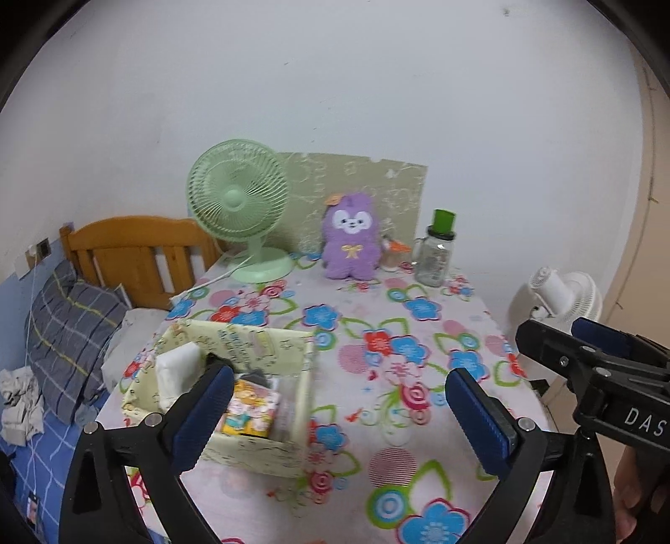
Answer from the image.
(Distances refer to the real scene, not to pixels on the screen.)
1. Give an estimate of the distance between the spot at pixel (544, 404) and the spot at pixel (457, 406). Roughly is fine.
162 centimetres
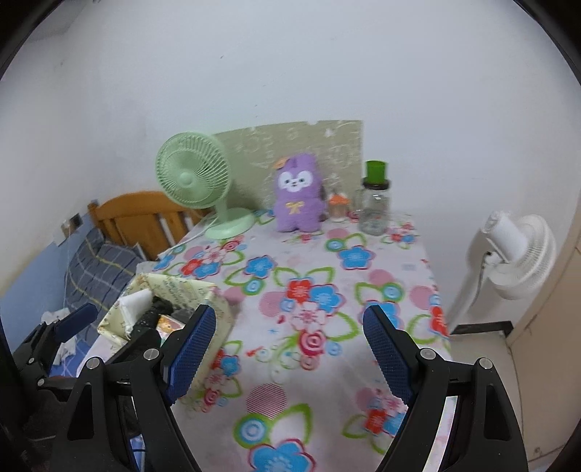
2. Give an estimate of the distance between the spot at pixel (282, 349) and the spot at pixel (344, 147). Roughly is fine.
54 centimetres
